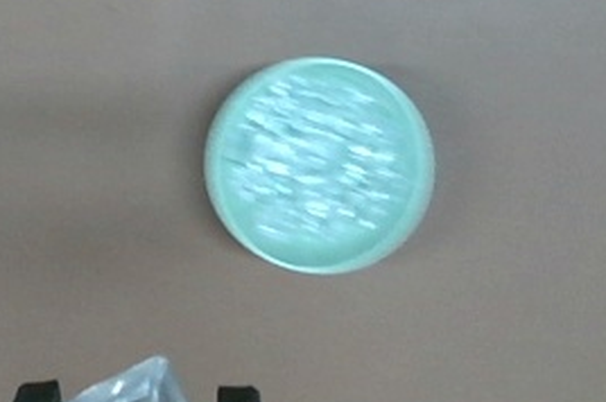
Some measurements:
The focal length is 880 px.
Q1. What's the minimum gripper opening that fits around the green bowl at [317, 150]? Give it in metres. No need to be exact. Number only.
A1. 0.14

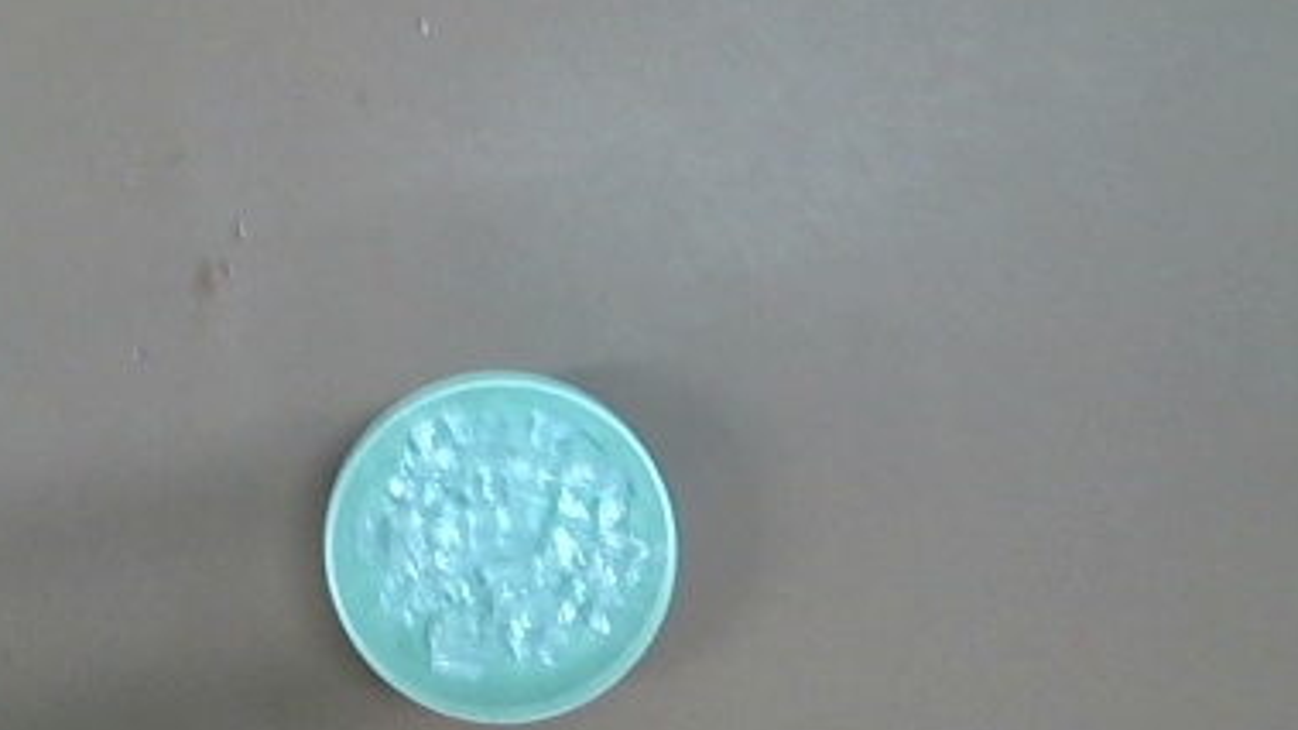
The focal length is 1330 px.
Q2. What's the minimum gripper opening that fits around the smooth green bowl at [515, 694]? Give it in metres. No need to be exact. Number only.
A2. 0.14

